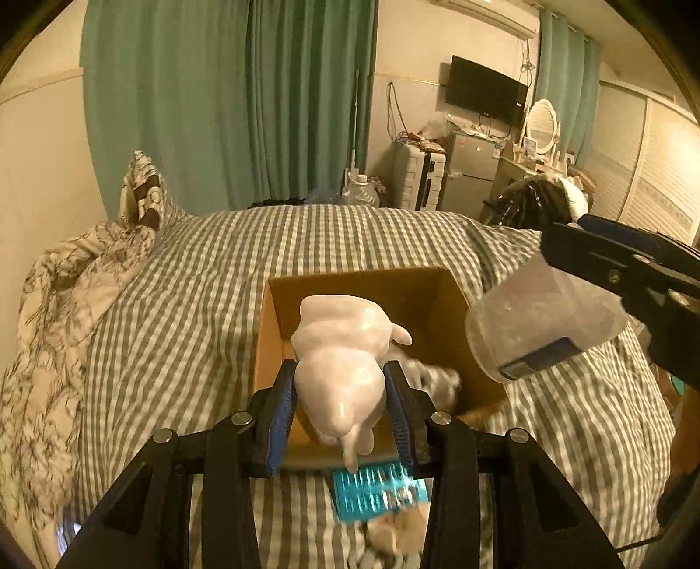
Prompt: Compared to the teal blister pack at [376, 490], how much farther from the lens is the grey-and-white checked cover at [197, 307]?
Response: 15.6 cm.

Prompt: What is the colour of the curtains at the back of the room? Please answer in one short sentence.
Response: The curtains are teal green.

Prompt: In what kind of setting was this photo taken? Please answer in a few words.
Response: A bedroom, on a bed

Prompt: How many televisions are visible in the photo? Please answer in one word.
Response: One

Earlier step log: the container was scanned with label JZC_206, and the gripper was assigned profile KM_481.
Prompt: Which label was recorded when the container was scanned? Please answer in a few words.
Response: Label JZC_206

